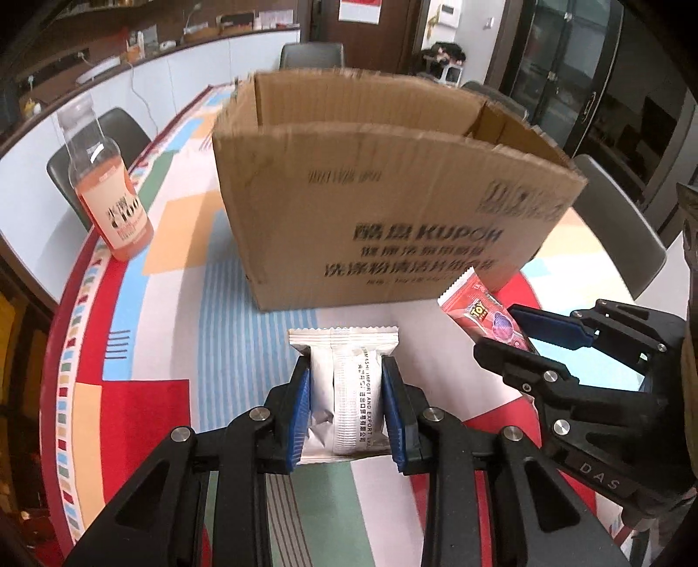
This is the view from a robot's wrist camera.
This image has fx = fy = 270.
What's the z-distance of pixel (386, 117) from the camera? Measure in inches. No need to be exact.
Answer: 8 in
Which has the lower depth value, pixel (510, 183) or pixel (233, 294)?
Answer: Pixel (510, 183)
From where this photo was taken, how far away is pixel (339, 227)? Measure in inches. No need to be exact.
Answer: 6 in
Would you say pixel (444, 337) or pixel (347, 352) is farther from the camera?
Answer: Pixel (444, 337)
